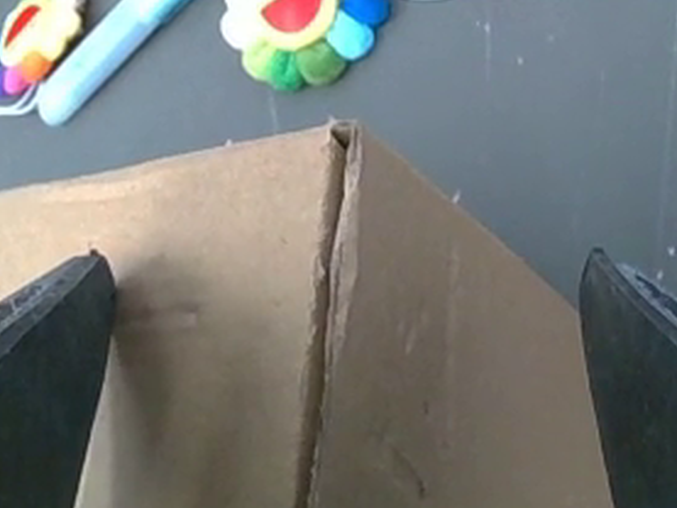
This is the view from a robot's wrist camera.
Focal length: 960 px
In the actual world, pixel [348, 86] is how far from pixel [433, 404]? Tell me briefly.
Estimated: 23.4 cm.
Are the camera and pixel [348, 86] less than 20 cm apart?
No
Let me know the depth of pixel [433, 404]. Answer in a sentence.
That's 15.8 cm.
Looking at this photo, is pixel [370, 357] farther from the camera than pixel [580, 213]?
No
What's the distance from my viewpoint to pixel [380, 389]? Answer in a sentence.
Its depth is about 14.3 cm.
What is the depth value of pixel [433, 103]? Tell me briefly.
34.9 cm or so.
How far off is pixel [289, 120] from whoever took this picture? Tell me briefly.
Around 38.7 cm.
